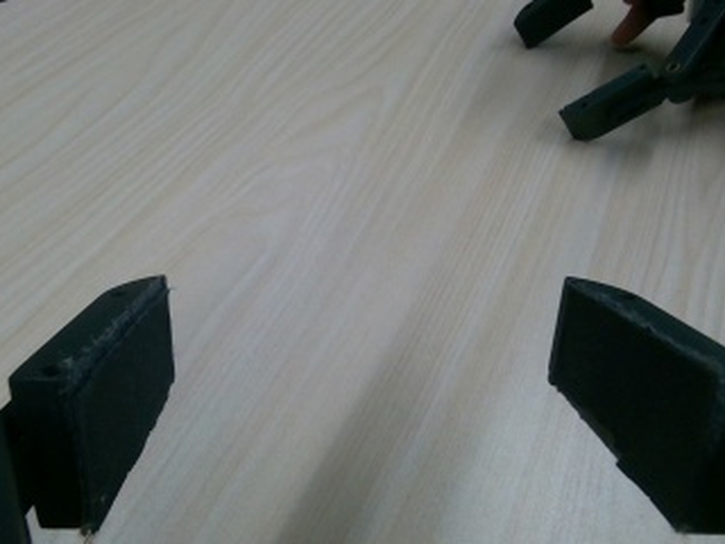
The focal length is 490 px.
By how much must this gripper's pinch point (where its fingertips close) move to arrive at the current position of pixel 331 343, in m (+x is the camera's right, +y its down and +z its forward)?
(-0.011, 0.020, 0.073)

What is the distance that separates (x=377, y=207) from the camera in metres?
0.228

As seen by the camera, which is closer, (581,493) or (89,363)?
(89,363)

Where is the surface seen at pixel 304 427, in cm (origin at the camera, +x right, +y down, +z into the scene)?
(-2.0, 5.3, 16.8)

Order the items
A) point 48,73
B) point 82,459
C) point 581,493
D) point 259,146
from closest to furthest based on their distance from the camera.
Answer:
point 82,459 < point 581,493 < point 259,146 < point 48,73

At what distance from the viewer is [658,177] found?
0.839 feet

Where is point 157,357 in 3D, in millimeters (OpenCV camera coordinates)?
(-37, 15, 85)

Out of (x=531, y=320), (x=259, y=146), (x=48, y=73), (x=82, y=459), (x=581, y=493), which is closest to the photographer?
(x=82, y=459)

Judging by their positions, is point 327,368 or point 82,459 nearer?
point 82,459

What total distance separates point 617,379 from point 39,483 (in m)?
0.089

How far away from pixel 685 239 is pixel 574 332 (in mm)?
178

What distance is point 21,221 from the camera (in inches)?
8.07

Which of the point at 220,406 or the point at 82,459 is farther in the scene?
the point at 220,406

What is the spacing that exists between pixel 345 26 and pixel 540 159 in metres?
0.154

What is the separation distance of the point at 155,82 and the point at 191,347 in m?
0.170

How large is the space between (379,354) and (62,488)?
132mm

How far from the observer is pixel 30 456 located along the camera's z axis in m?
0.061

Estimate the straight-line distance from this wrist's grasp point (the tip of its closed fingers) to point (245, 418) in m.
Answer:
0.080

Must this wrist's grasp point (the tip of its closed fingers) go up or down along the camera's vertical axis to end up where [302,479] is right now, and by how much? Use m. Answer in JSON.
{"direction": "down", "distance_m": 0.060}

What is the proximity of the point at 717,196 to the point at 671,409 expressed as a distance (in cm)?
22.4

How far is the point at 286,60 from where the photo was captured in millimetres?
288

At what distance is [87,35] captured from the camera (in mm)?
289

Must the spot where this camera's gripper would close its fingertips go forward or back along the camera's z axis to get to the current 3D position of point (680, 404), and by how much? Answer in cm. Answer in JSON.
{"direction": "back", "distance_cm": 4.1}

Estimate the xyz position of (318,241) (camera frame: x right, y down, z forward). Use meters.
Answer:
(-0.020, -0.013, 0.213)

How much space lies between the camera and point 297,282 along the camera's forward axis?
20.1cm

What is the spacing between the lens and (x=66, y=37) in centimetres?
28.7

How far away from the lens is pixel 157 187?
0.223 metres
